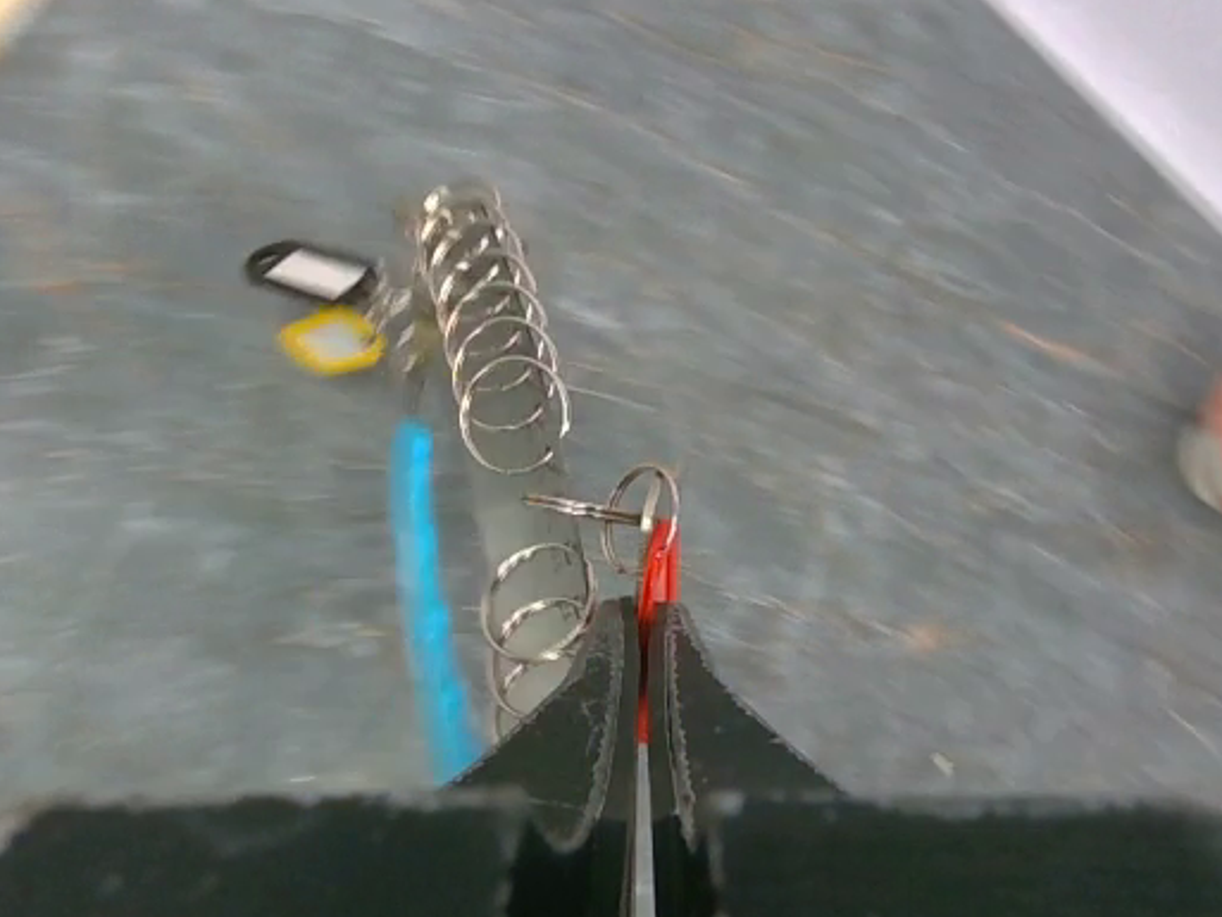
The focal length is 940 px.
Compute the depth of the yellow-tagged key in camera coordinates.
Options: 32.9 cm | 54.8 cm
32.9 cm
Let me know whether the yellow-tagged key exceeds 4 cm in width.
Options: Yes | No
No
